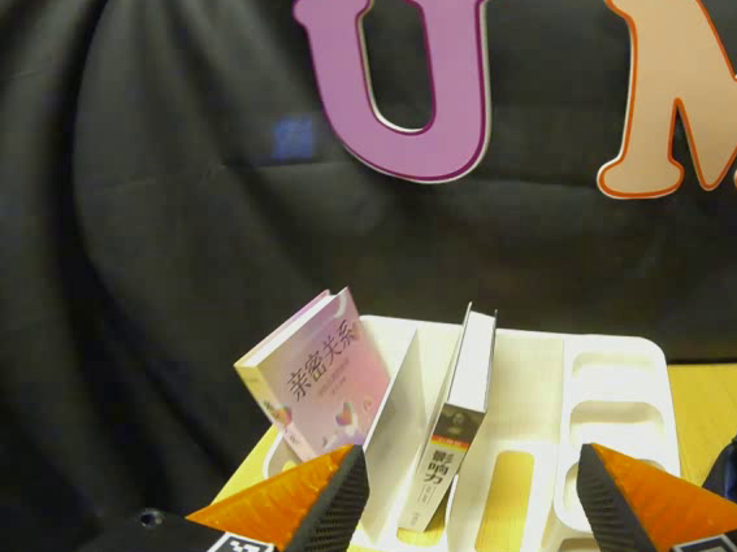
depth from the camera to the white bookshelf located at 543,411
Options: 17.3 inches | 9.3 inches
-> 17.3 inches
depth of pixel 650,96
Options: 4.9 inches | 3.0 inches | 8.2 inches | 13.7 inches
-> 13.7 inches
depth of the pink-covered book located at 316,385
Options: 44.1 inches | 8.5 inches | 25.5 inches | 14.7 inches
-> 14.7 inches
